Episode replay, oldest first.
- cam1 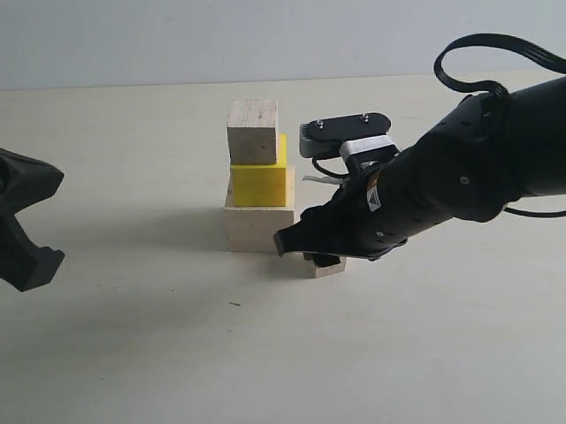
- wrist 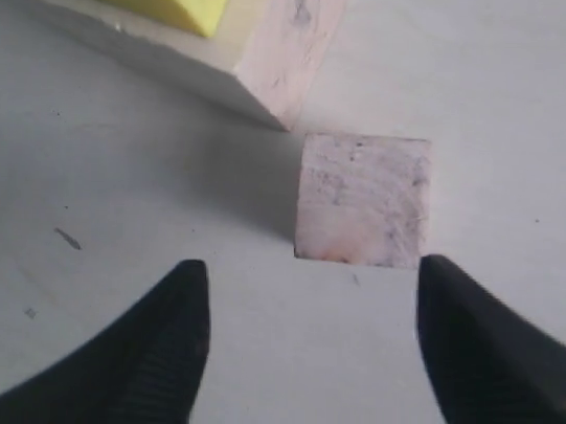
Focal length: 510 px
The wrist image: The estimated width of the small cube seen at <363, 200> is 0.038 m.
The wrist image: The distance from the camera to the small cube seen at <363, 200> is 0.155 m.
